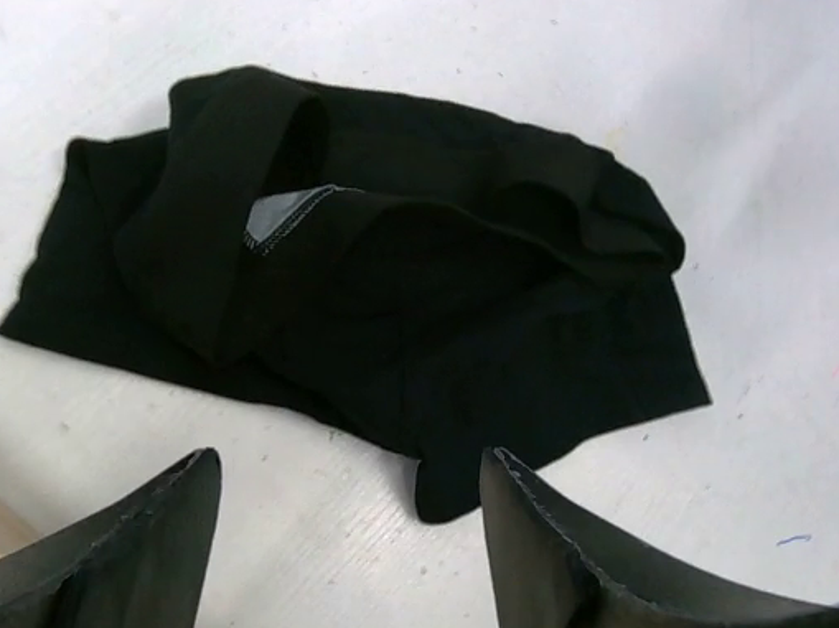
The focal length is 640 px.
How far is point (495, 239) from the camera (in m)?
0.312
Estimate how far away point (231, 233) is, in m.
0.229
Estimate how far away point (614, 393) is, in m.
0.336
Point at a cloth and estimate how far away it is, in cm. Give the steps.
Position in the image: (434, 277)
Edges: (73, 142), (683, 409)
Size in the image = sqrt((683 - 73)^2 + (409 - 142)^2) = 666 px
Real size: about 32.9 cm
Depth = focal length * real size / size in the image = 640 * 32.9 / 666 = 31.6 cm
